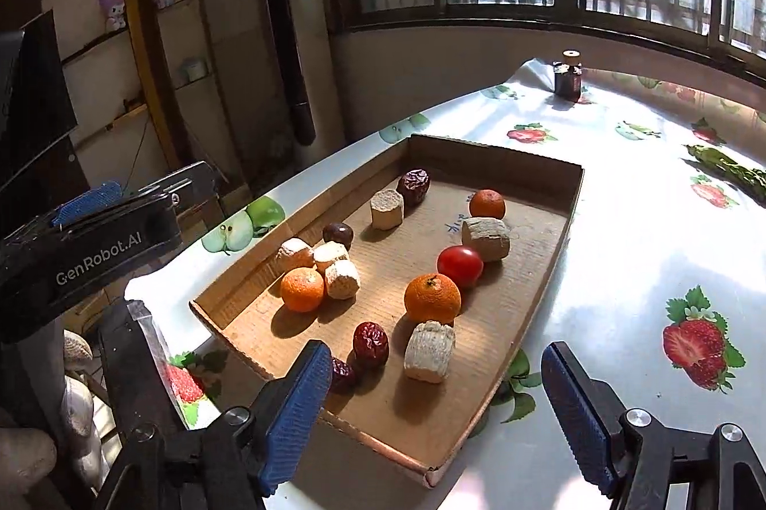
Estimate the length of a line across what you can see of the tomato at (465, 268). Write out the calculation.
Real span ≈ 3.0 cm
Opposite edges: (442, 251), (479, 278)
Apparent span = √((479 − 442)² + (278 − 251)²) = 46 px
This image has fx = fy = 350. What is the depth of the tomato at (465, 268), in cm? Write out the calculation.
Depth = focal length × real span ÷ apparent span = 350 × 3.0 ÷ 46 = 22.8 cm
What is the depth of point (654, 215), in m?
0.296
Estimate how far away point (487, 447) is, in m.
0.158
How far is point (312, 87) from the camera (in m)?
1.630
